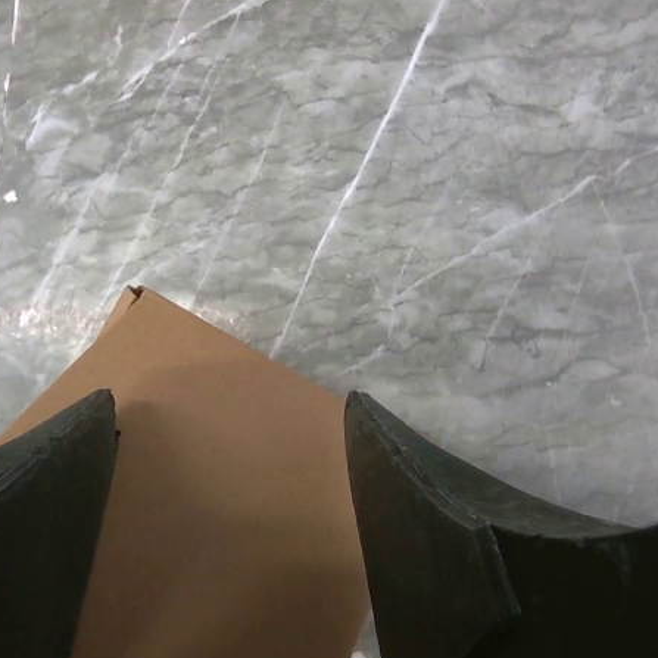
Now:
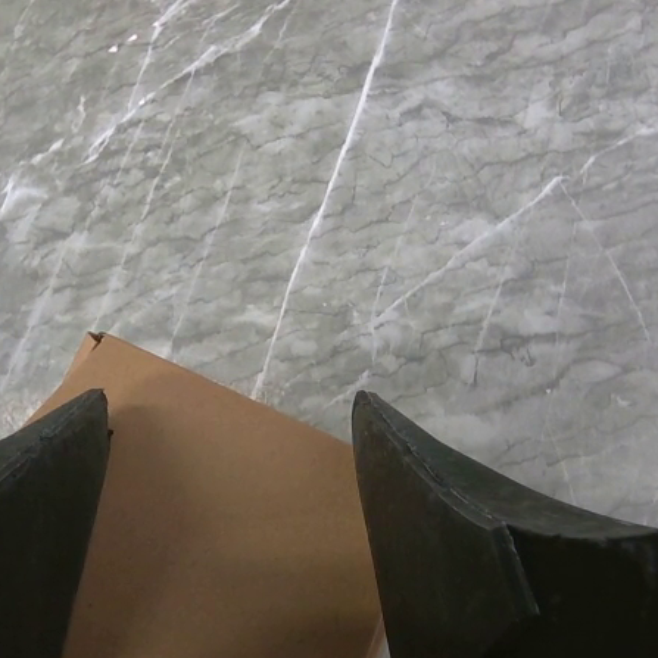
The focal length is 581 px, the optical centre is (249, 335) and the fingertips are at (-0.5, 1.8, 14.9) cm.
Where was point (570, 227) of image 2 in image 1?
[595, 228]
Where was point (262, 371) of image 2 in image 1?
[281, 334]
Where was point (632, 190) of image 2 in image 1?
out of view
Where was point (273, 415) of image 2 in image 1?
[288, 379]
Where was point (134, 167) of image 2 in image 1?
[170, 111]
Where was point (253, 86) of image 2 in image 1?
[300, 39]
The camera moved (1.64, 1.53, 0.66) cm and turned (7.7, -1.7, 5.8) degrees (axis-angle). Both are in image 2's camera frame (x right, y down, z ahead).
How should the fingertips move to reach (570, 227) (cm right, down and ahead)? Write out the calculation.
Match in image 1: (595, 228)
Lens distortion: small
Without the rotation = (595, 228) rotated by (-7.7, 1.7, -5.8) degrees = (603, 271)
Parallax in y = 271 - 227 = 44 px
Pixels from centre = 271 - 335 = -64 px
Depth = (focal length · move down - pixels from centre · move ahead) / parallax = (581 · 1.53 - (-64) · 0.66) / 44 = (888.93 - (-42.24)) / 44 = 931.17 / 44 = 21.2 cm
Right of the camera = (x - centre x) · depth / focal length = (570 - 249) · 21.2 / 581 = 11.7 cm
Down from the camera = (y - centre y) · depth / focal length = (227 - 335) · 21.2 / 581 = -3.9 cm
Offset = (right, down, depth) - fingertips = (11.7, -3.9, 21.2) - (-0.5, 1.8, 14.9) = (12.2, -5.7, 6.3) cm
Between the fingers? no
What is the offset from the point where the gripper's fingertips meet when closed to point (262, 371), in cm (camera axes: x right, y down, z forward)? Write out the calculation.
Match in image 1: (281, 334)
Lens distortion: small
Without the rotation = (281, 334) rotated by (-7.7, 1.7, -5.8) degrees = (302, 408)
Parallax in x = 302 - 262 = 40 px
Pixels from centre = 302 - 249 = 53 px
Depth = (focal length · move right - pixels from centre · move ahead) / parallax = (581 · 1.64 - 53 · 0.66) / 40 = (952.84 - 34.98) / 40 = 917.86 / 40 = 22.9 cm
Right of the camera = (x - centre x) · depth / focal length = (262 - 249) · 22.9 / 581 = 0.5 cm
Down from the camera = (y - centre y) · depth / focal length = (371 - 335) · 22.9 / 581 = 1.4 cm
Offset = (right, down, depth) - fingertips = (0.5, 1.4, 22.9) - (-0.5, 1.8, 14.9) = (1.0, -0.4, 8.0) cm
Between the fingers? no
